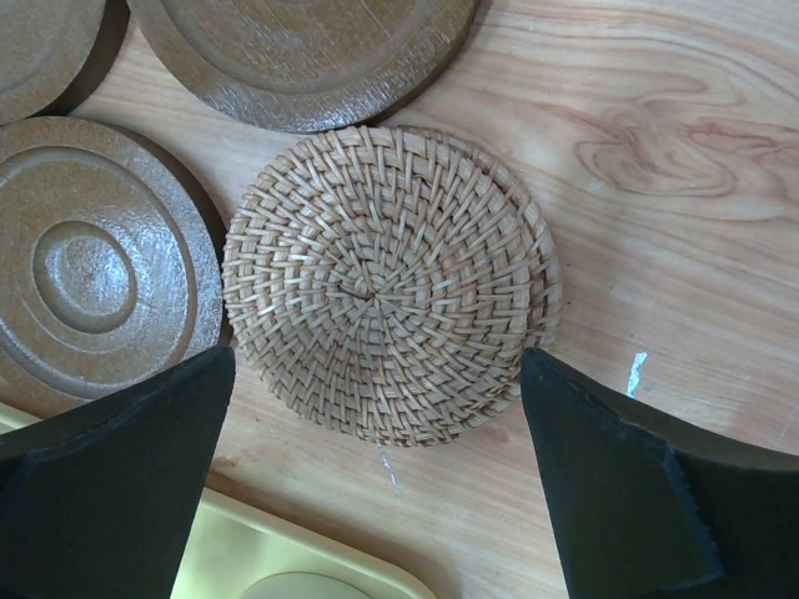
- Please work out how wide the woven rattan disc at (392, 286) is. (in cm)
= 10.8
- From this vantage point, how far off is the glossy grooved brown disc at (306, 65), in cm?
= 14.1
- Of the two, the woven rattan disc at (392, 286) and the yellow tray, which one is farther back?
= yellow tray
